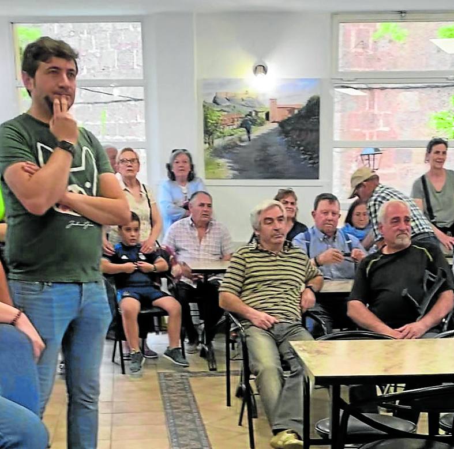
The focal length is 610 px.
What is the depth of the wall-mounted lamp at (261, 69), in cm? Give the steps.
Endpoints: (252, 69), (267, 69)
Physical size ~ 15.1 cm
Size in the image = 267 - 252 = 15 px
Distance from the camera = focal length * physical size / size in the image = 610 * 15.1 / 15 = 614.1 cm
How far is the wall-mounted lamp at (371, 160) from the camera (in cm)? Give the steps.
Endpoints: (374, 147), (375, 171)
Physical size ~ 25.1 cm
Size in the image = sqrt((375 - 374)**2 + (171 - 147)**2) = 24 px
Distance from the camera = focal length * physical size / size in the image = 610 * 25.1 / 24 = 638.0 cm
